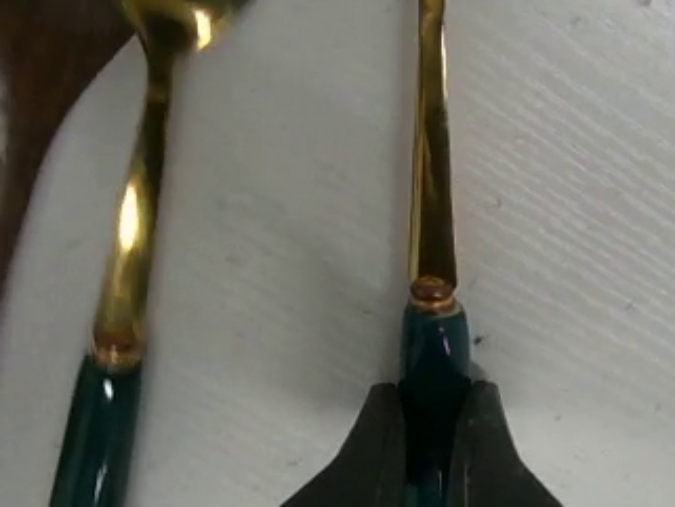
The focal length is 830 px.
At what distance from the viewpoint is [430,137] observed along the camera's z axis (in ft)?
0.410

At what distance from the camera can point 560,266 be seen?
0.138 metres

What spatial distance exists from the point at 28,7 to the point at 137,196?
0.031m

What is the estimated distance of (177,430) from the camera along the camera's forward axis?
0.524 feet

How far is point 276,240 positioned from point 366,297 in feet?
0.059

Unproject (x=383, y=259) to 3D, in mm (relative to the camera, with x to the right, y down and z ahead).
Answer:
(8, 1, 141)

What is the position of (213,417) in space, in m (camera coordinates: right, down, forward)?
(-0.022, 0.030, 0.158)

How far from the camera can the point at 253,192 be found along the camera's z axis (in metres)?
0.139

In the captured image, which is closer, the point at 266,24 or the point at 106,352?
the point at 266,24

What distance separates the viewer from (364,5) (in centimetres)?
12.5

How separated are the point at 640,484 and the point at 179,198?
100 millimetres

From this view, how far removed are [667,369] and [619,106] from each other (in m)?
0.049

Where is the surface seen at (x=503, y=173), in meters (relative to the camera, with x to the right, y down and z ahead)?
(0.027, -0.013, 0.133)

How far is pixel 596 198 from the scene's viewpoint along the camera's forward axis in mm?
132

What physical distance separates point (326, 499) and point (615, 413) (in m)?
0.076

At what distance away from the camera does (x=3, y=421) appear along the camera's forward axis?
162 mm

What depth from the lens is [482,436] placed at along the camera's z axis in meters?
0.111

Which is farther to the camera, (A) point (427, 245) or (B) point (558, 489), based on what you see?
(B) point (558, 489)

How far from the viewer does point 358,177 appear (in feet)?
0.447

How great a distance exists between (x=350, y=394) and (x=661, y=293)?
58 mm
